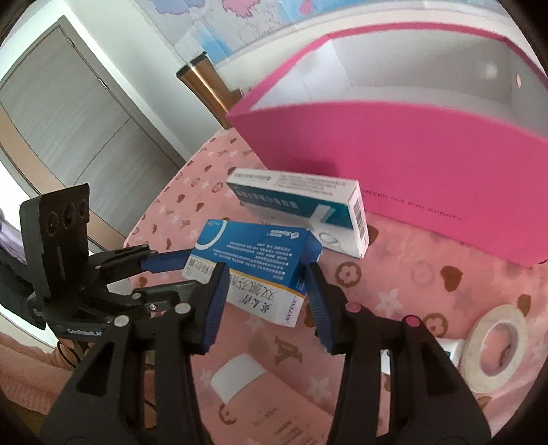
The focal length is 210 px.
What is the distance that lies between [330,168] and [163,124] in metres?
1.39

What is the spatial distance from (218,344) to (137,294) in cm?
8.7

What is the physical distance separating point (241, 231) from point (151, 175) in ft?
4.42

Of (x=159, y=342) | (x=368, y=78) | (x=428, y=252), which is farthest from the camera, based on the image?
(x=368, y=78)

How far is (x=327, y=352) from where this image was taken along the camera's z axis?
11.8 centimetres

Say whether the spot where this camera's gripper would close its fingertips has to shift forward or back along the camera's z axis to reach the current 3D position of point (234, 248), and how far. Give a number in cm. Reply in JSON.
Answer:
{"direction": "forward", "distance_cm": 1.9}

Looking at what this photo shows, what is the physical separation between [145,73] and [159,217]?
0.89 metres

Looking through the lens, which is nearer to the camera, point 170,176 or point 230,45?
point 230,45

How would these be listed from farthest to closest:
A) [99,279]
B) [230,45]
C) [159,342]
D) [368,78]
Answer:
[230,45] → [368,78] → [99,279] → [159,342]

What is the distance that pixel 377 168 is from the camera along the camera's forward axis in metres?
0.12

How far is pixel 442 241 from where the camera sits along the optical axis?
115 millimetres

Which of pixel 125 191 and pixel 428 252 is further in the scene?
pixel 125 191

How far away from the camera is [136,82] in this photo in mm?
880

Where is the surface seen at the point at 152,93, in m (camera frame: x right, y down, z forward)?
(-0.629, -0.678, 0.907)

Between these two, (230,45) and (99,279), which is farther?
(230,45)

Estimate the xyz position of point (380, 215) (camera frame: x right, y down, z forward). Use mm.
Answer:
(97, 1, 159)

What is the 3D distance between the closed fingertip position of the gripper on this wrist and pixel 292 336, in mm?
57

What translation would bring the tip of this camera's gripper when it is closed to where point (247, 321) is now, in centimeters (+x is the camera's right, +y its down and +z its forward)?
(-1.7, 5.5, 3.3)

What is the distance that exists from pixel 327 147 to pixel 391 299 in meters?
0.11

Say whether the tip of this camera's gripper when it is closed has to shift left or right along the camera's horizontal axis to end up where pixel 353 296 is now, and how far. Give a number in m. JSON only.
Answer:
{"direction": "right", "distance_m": 0.062}

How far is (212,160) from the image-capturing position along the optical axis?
1.296 ft

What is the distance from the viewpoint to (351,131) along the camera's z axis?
0.11m

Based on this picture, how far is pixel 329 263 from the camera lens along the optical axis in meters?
0.16

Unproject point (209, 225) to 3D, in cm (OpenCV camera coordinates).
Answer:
(-5.0, 0.9, 18.1)

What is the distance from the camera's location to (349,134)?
0.11 meters

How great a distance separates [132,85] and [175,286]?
1.42 metres

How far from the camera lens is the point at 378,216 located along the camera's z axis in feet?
0.52
